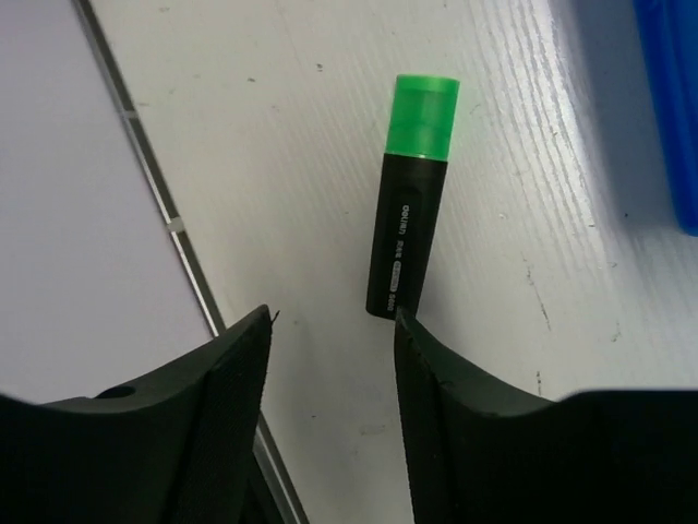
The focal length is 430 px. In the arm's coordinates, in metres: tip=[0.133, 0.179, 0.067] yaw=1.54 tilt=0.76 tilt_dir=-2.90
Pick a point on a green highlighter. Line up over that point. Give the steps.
Green highlighter: at (416, 158)
Where the gripper would land: (364, 286)
Error right in the picture: about 0.023 m
Error up in the picture: about 0.057 m
Picture right, in the arm's axes = (cos(yaw), sin(yaw)) = (cos(1.54), sin(1.54)) = (0.031, 1.000)
Picture up, in the arm's axes = (-sin(yaw), cos(yaw)) = (-1.000, 0.031)
Move = error right * picture right + error up * picture up = 0.023 * (0.031, 1.000) + 0.057 * (-1.000, 0.031) = (-0.056, 0.025) m
Goal = tip + move = (0.133, 0.179) + (-0.056, 0.025) = (0.077, 0.204) m
Length of the move = sqrt((-0.056)^2 + 0.025^2) = 0.061 m
Lined up to begin with (within 0.02 m)? 0.061 >= 0.02, so no
